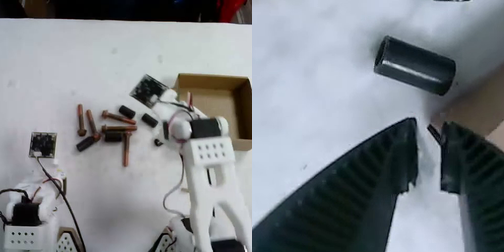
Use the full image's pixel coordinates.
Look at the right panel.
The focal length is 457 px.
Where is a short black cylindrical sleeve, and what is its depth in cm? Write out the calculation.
Position in the image: (414, 65)
Endpoints: (377, 52), (452, 80)
Size in pixels = √((452 − 377)² + (80 − 52)²) = 80 px
Physical size ≈ 3.6 cm
Depth = focal length × physical size ÷ size in pixels = 457 × 3.6 ÷ 80 = 20.6 cm
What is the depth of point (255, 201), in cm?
20.6
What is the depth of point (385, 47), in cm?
19.9
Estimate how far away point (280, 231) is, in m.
0.088
